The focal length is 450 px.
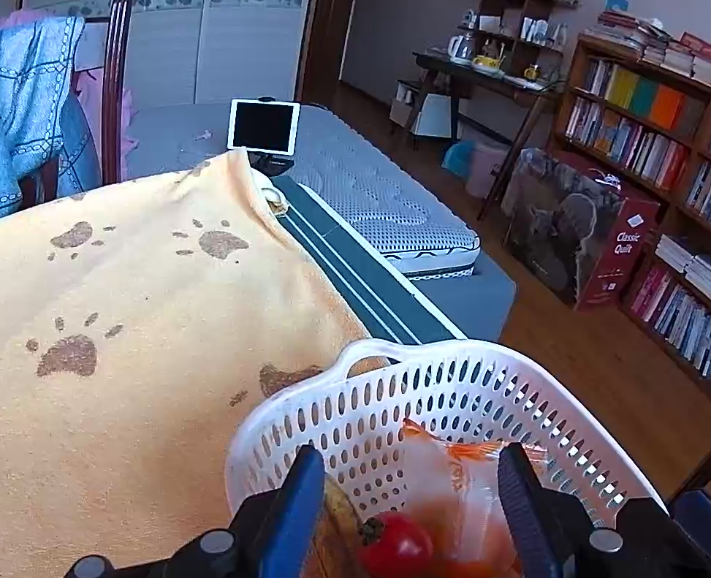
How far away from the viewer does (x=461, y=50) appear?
7.855 ft

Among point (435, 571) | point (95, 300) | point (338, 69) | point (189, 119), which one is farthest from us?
point (338, 69)

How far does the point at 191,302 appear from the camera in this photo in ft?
1.03

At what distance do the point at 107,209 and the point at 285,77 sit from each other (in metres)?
3.44

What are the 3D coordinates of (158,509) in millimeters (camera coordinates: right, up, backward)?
(-104, -108, -194)

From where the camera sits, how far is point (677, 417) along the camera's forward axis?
49.66 inches

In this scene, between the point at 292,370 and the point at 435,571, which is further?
the point at 292,370

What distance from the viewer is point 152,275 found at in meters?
0.33

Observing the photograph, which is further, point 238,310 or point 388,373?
point 238,310

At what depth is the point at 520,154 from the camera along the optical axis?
7.070ft

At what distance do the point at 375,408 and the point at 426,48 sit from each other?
3.84 meters

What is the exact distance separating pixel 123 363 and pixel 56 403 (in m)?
0.05

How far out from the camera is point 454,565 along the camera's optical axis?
15.7cm

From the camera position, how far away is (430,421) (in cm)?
23.4

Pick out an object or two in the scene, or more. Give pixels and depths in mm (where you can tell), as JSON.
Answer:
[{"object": "yellow paw-print cloth", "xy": [50, 370], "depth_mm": 241}, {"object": "clear plastic bag", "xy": [459, 494]}, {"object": "small red tomato", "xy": [397, 545], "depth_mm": 149}, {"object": "white perforated basket", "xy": [284, 428], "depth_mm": 182}]

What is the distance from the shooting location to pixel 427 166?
2.96 metres

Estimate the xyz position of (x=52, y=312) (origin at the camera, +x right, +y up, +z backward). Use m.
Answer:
(-0.228, -0.010, -0.282)

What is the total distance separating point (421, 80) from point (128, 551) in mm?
3555
